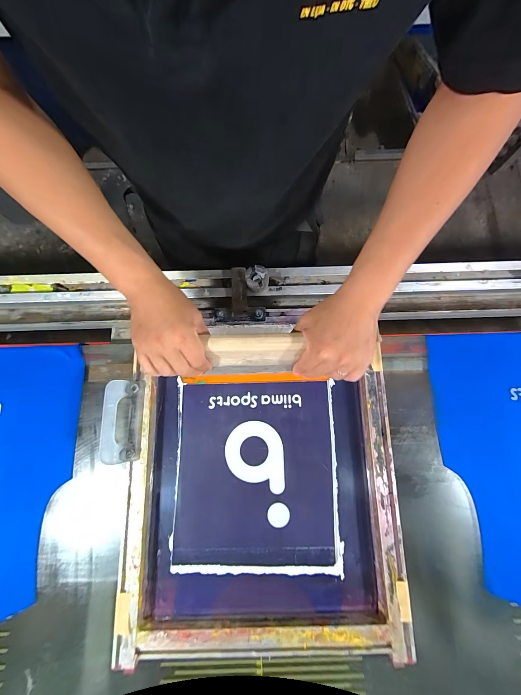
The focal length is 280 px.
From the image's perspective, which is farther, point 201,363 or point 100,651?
point 100,651

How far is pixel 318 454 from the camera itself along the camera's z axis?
17.63 inches

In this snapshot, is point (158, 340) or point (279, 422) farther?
point (279, 422)

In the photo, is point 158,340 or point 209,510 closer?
point 158,340

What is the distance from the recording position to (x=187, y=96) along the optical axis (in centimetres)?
20.2

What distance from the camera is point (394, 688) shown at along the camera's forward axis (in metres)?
0.403

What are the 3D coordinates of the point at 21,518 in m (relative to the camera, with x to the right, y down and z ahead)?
(-0.358, 0.256, 0.424)

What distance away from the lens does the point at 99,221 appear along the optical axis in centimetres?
31.0

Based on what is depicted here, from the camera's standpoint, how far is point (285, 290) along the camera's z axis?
1.555 feet

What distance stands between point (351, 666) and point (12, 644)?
478 millimetres

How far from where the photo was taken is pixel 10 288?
50.4 centimetres

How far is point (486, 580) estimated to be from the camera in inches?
16.46

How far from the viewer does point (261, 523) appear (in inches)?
16.81

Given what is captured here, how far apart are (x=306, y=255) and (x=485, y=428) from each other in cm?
48.3

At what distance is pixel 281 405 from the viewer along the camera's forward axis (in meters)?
0.466

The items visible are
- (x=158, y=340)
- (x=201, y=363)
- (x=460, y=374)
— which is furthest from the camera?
(x=460, y=374)

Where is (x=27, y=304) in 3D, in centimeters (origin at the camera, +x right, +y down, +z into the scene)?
(-40.0, -7.4, 48.6)

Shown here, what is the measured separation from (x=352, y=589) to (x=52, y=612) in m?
0.438

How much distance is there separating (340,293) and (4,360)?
1.806ft

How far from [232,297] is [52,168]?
262 mm

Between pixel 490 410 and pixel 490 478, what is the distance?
0.411 feet

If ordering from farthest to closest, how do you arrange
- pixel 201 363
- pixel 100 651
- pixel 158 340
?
pixel 100 651
pixel 201 363
pixel 158 340

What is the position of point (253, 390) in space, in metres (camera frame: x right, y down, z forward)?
(-0.012, 0.072, 0.471)
